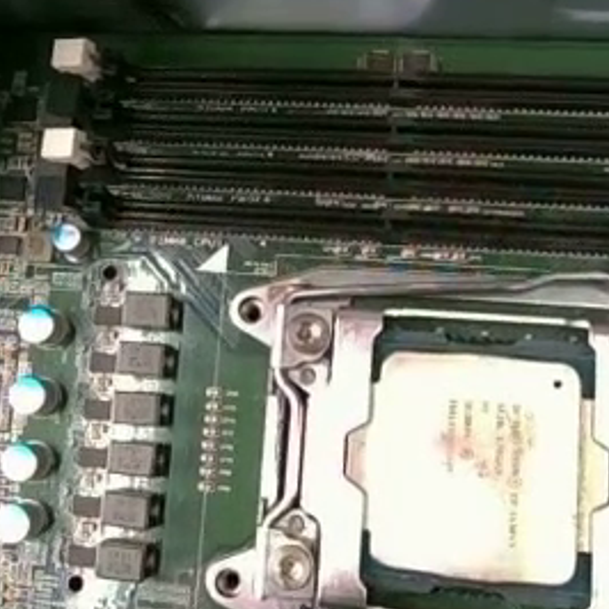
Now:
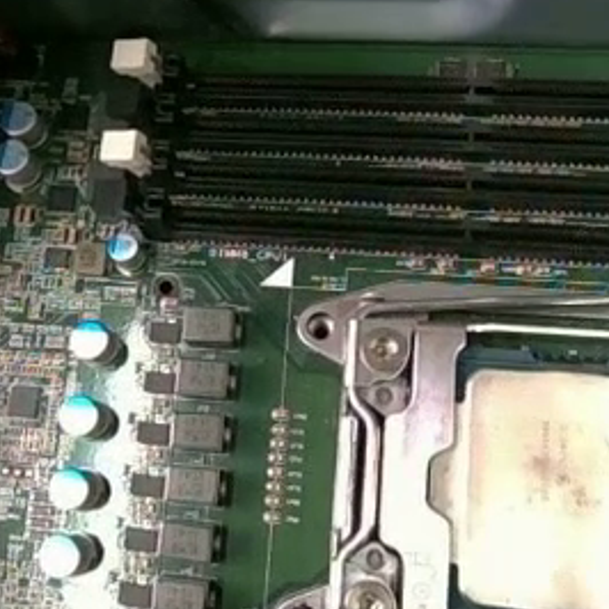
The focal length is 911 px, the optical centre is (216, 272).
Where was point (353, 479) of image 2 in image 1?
[279, 452]
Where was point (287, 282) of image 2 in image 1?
[221, 268]
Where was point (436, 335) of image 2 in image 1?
[356, 319]
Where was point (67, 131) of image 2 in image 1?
[17, 122]
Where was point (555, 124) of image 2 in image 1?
[474, 116]
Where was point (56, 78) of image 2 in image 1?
[5, 71]
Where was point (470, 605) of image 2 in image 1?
[380, 566]
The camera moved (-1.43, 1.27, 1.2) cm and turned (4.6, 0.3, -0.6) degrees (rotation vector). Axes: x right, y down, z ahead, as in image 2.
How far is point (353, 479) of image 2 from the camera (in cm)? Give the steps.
Match in image 1: (279, 452)
Lens distortion: small
Without the rotation = (279, 452) rotated by (-4.6, -0.3, 0.6) degrees = (273, 530)
Parallax in x = 273 − 353 = -80 px
Pixels from centre = 273 − 216 = 57 px
Depth = (focal length × move right − pixels from centre × move ahead) / parallax = (911 × (-1.43) − 57 × 1.2) / (-80) = (-1302.73 − 68.4) / (-80) = -1371.13 / (-80) = 17.1 cm
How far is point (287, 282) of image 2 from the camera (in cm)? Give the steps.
Match in image 1: (221, 268)
Lens distortion: small
Without the rotation = (221, 268) rotated by (-4.6, -0.3, 0.6) degrees = (216, 341)
Parallax in x = 216 − 287 = -71 px
Pixels from centre = 216 − 216 = 0 px
Depth = (focal length × move right − pixels from centre × move ahead) / parallax = (911 × (-1.43) − 0 × 1.2) / (-71) = (-1302.73 − 0) / (-71) = -1302.73 / (-71) = 18.3 cm
